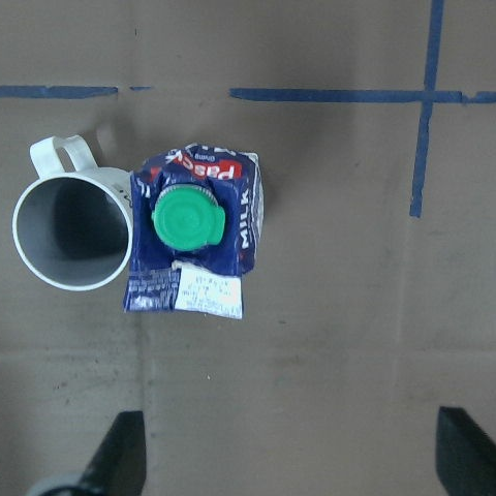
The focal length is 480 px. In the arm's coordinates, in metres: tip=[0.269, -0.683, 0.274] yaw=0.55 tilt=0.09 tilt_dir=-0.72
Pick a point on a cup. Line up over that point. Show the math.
Cup: at (71, 224)
Where the gripper would land: (259, 256)
Gap right in the image: about -0.158 m
Gap up in the image: about 0.036 m
Image right, in the arm's axes = (cos(yaw), sin(yaw)) = (cos(0.55), sin(0.55)) = (0.853, 0.523)
Image up, in the arm's axes = (-sin(yaw), cos(yaw)) = (-0.523, 0.853)
Move = gap right * image right + gap up * image up = -0.158 * (0.853, 0.523) + 0.036 * (-0.523, 0.853) = (-0.154, -0.052) m
Target = tip + move = (0.269, -0.683) + (-0.154, -0.052) = (0.115, -0.735) m
Length of the move = sqrt((-0.154)^2 + (-0.052)^2) = 0.163 m
Already lined up (within 0.02 m)? 0.163 >= 0.02, so no
